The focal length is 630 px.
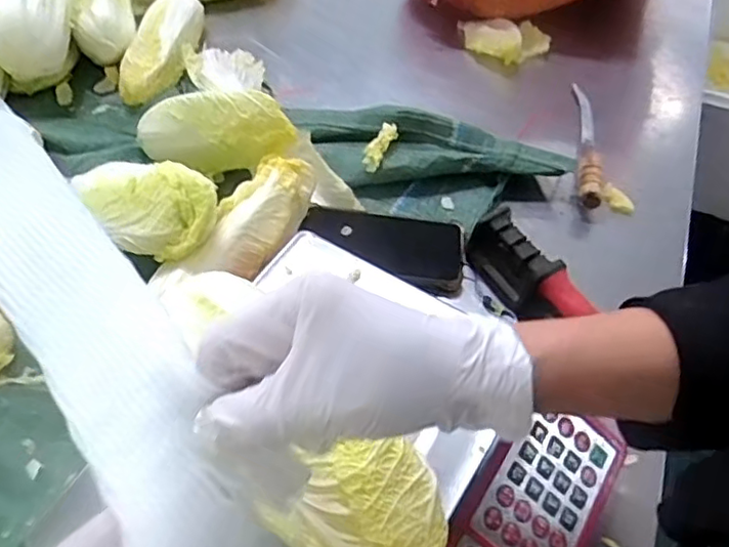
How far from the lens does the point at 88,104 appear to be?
0.770 metres

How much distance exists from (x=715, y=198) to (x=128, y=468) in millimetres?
1201

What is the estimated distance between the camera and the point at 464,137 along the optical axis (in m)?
0.683

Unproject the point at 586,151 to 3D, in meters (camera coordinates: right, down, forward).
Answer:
(0.245, -0.135, 0.697)

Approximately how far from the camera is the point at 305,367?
8.70 inches

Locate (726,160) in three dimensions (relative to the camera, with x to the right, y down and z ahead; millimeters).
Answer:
(626, -196, 1089)

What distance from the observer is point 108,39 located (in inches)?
30.34

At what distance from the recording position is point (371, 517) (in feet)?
1.112

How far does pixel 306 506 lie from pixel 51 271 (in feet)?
0.603

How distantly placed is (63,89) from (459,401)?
0.748 metres

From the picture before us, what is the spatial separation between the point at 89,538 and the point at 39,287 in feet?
0.333

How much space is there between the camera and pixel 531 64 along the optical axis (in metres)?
0.819

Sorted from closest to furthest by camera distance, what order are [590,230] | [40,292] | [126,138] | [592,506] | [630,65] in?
1. [40,292]
2. [592,506]
3. [590,230]
4. [126,138]
5. [630,65]

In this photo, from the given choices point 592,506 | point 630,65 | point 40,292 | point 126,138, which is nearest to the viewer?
point 40,292

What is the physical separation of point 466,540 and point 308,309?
10.35 inches

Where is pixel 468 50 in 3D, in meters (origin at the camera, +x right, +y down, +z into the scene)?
(0.137, -0.294, 0.831)

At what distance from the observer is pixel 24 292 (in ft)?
0.845

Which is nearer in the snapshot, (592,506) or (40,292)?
(40,292)

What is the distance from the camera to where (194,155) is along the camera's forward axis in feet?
2.190

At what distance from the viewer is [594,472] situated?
463 millimetres

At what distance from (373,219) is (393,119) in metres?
0.127

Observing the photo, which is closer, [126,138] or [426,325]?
[426,325]

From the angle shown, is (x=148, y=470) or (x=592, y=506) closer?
(x=148, y=470)
